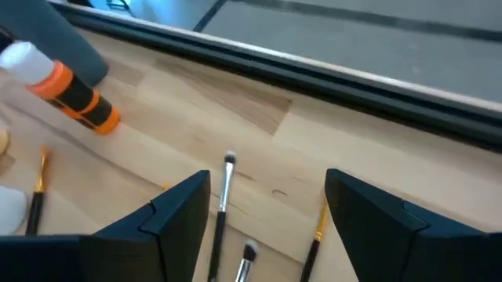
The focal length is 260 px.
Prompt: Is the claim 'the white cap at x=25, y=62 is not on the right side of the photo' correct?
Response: yes

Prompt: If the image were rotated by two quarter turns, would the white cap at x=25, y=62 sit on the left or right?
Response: right

